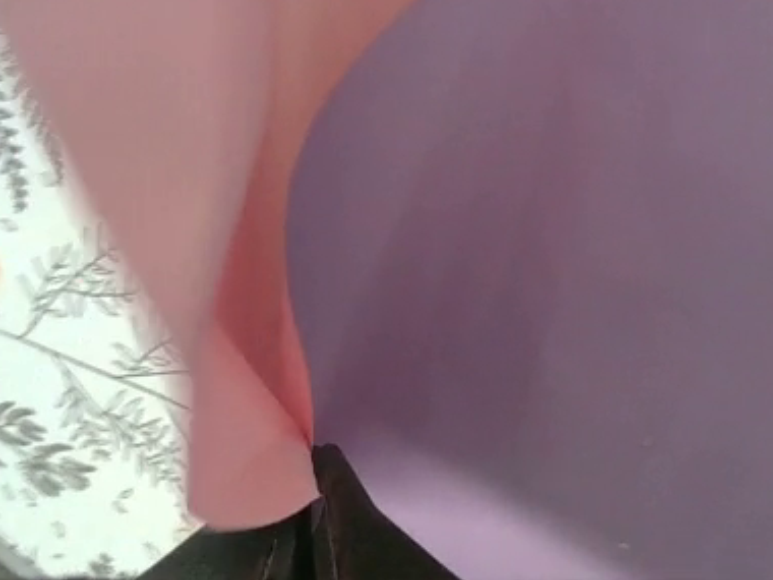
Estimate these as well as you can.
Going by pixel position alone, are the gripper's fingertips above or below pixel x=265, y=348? The gripper's fingertips appear below pixel x=265, y=348 in the photo.
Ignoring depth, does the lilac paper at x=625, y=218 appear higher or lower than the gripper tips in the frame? In the frame, the lilac paper at x=625, y=218 appears higher than the gripper tips.
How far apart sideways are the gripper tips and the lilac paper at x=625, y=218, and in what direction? 6.1cm right or so.
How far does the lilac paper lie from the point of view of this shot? 15.3cm from the camera.
